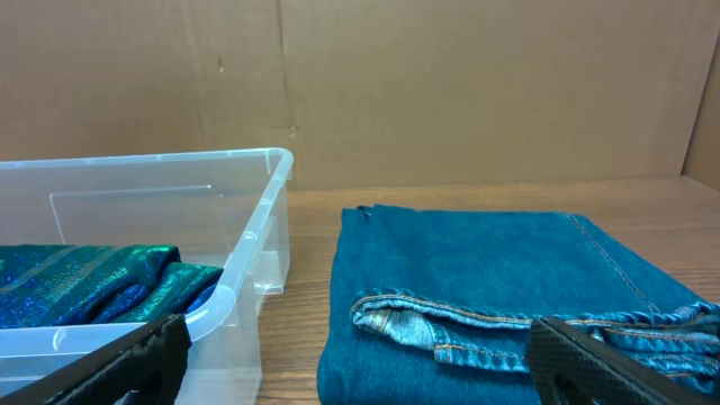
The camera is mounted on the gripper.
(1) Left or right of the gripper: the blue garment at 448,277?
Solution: Right.
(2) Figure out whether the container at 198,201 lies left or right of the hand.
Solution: Left.
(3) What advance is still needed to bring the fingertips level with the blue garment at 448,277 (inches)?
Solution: 7.9in.
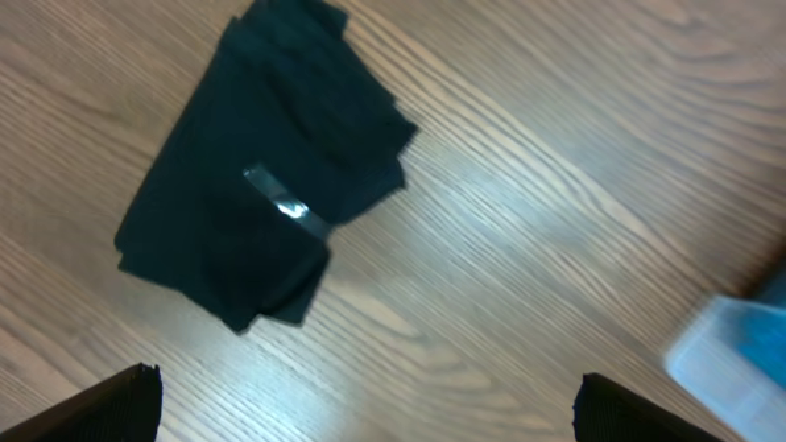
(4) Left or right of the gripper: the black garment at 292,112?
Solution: Left.
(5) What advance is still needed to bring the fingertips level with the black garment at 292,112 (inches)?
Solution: 8.4in.
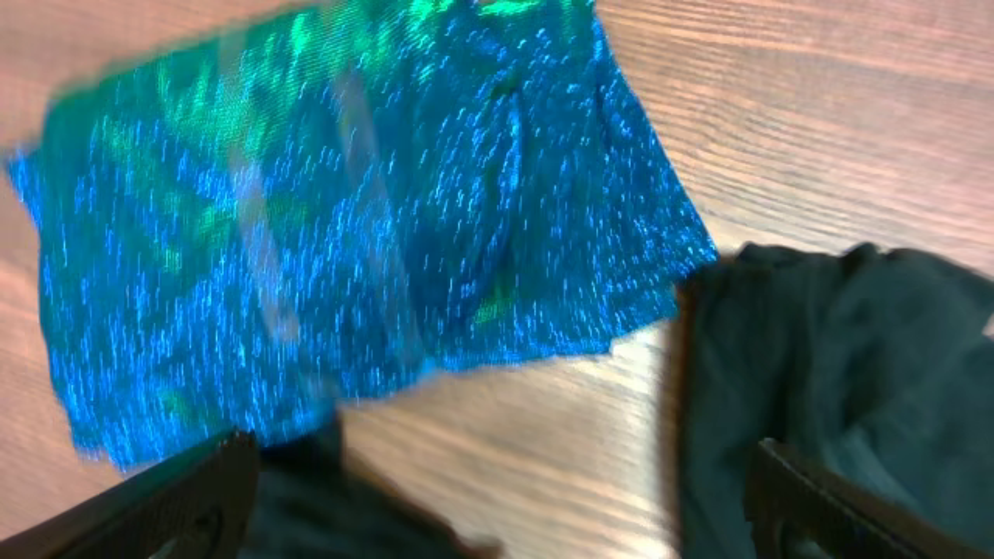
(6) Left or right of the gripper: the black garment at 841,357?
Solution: Right.
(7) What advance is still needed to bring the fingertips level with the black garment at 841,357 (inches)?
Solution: 2.1in.
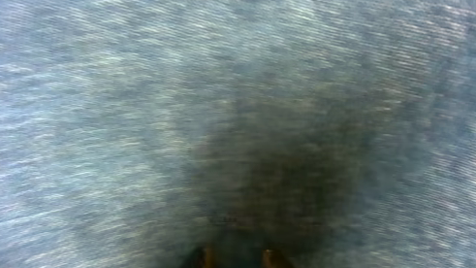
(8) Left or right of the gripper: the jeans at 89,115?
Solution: Left.
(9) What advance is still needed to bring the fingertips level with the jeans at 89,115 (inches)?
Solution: 0.7in.
